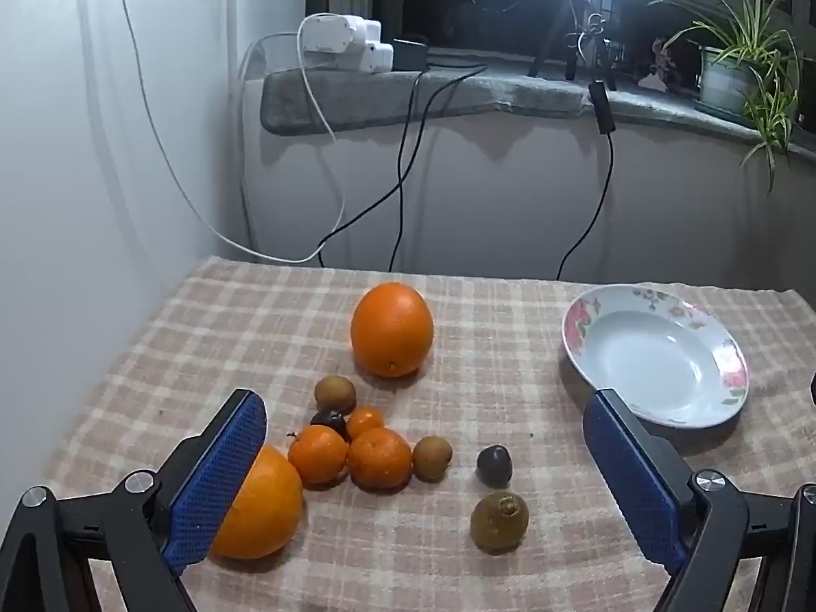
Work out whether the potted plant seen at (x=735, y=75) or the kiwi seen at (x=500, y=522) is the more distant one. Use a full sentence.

Between the potted plant seen at (x=735, y=75) and the kiwi seen at (x=500, y=522), the greater distance from the camera belongs to the potted plant.

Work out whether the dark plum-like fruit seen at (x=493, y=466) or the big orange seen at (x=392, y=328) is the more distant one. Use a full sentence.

Between the dark plum-like fruit seen at (x=493, y=466) and the big orange seen at (x=392, y=328), the greater distance from the camera belongs to the big orange.

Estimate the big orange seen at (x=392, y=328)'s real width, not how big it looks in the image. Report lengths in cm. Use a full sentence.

The real width of the big orange seen at (x=392, y=328) is roughly 6.3cm.

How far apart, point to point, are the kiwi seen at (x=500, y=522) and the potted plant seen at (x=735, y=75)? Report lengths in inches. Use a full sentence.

The actual distance between the kiwi seen at (x=500, y=522) and the potted plant seen at (x=735, y=75) is close to 27.5in.

